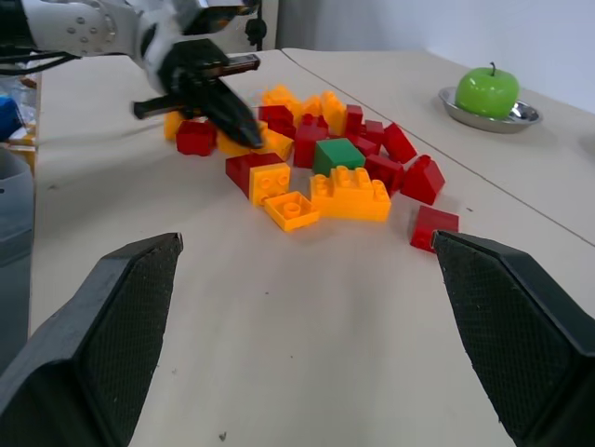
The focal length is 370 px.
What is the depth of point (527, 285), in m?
0.068
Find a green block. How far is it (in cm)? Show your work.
Position in the image: (333, 153)
Opposite edges: (314, 161), (357, 149)
Size in the image = √((357 - 314)² + (161 - 149)²) = 45 px
Real size ≈ 3.9 cm
Distance = focal length × real size / size in the image = 370 × 3.9 / 45 = 32.1 cm
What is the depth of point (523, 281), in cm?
6.9
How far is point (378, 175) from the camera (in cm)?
32.1
